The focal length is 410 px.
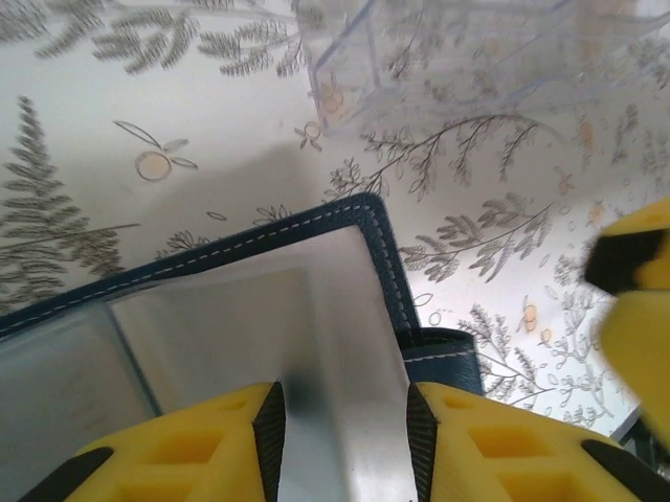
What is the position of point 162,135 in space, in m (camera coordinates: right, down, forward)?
(-0.048, -0.032, 0.111)

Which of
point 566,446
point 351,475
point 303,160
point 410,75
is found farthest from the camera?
point 410,75

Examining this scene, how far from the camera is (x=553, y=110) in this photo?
0.713 ft

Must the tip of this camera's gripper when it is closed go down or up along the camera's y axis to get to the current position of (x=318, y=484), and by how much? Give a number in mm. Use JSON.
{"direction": "down", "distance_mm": 30}

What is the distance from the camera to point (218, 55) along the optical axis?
119 millimetres

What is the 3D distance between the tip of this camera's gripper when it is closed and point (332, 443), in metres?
0.027

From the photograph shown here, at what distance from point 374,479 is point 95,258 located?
3.82 inches

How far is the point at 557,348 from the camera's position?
0.728ft

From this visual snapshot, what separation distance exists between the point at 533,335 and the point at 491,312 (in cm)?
3.8

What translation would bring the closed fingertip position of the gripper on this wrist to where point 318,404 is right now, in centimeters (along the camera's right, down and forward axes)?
(-0.7, 0.7, 1.5)

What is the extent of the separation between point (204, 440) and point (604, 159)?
275 mm

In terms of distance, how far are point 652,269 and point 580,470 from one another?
6.7 centimetres

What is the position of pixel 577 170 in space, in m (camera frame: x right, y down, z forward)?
(0.137, -0.046, 0.232)

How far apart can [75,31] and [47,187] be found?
39 millimetres

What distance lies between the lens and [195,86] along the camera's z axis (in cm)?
11.5

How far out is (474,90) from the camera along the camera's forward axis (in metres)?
0.182

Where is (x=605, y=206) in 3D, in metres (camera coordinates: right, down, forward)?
(0.166, -0.028, 0.251)

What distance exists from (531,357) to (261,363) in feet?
0.525

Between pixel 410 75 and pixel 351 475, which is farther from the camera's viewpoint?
pixel 410 75

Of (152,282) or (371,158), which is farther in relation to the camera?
(371,158)

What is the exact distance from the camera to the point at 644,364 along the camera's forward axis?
0.076 metres

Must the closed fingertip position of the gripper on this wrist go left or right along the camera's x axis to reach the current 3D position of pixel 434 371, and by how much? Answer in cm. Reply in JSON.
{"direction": "right", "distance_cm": 2.4}

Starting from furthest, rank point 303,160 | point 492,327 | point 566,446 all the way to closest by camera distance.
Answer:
1. point 492,327
2. point 303,160
3. point 566,446

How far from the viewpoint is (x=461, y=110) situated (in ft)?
0.580

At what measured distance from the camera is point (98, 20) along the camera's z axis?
102mm

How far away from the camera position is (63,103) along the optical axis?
0.098 m

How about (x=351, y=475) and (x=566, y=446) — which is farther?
(x=351, y=475)
